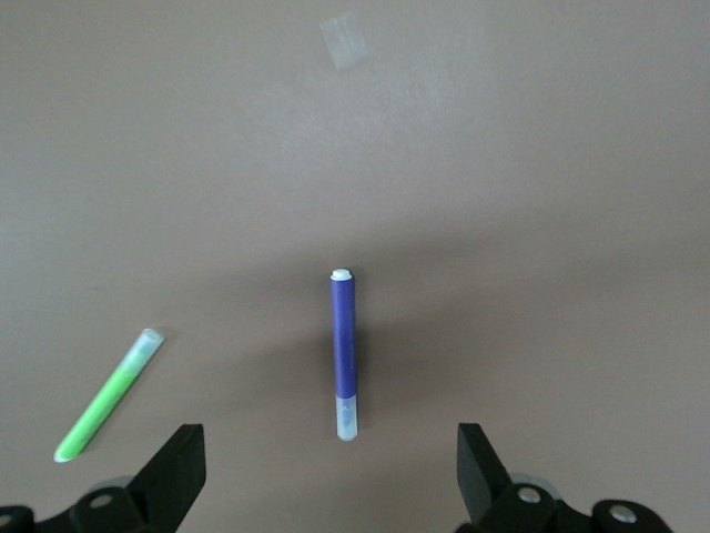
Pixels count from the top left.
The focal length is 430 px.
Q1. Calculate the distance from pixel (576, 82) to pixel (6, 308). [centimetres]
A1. about 41.8 cm

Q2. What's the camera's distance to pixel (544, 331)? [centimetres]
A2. about 30.7 cm

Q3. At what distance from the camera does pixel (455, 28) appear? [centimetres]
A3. about 26.2 cm

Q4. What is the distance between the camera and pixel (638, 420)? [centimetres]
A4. about 32.2 cm

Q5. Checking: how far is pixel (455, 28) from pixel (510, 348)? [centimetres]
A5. about 21.6 cm

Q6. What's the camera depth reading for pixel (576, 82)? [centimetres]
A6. about 26.9 cm

